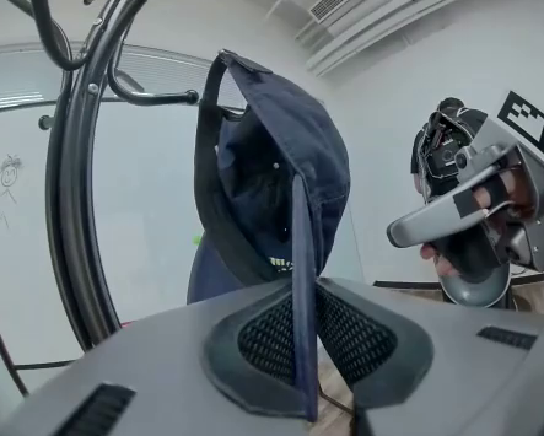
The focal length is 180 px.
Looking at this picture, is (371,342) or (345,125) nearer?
(371,342)

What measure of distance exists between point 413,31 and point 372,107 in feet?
3.379

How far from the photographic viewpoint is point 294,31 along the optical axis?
1661 millimetres

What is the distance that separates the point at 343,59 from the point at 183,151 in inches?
77.28

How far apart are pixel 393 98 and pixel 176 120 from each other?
74.23 inches

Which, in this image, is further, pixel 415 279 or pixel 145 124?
pixel 415 279

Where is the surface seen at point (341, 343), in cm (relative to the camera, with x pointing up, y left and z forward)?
(-6.8, -3.3, 8.6)

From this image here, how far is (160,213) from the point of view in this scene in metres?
0.669

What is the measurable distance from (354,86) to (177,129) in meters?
1.950

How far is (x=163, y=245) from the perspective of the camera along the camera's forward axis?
0.667 meters

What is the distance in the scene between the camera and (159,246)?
2.159 feet

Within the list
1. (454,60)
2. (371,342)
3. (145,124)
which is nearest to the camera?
(371,342)

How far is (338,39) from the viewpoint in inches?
50.00

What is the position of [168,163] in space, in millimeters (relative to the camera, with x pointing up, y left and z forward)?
(198, 414, 692)

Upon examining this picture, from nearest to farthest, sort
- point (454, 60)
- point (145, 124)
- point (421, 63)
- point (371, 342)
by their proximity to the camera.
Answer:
point (371, 342) → point (145, 124) → point (454, 60) → point (421, 63)

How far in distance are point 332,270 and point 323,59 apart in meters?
2.258

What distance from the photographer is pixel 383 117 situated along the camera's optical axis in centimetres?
144.8

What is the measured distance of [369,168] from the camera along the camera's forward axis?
1660 millimetres

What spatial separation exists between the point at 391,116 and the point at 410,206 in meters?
0.935

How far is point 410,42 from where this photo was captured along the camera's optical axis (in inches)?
40.21

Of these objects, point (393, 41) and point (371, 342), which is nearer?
point (371, 342)

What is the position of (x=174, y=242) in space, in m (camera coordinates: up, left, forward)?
(-0.097, 0.363, 0.690)

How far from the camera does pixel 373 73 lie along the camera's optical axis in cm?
141.3
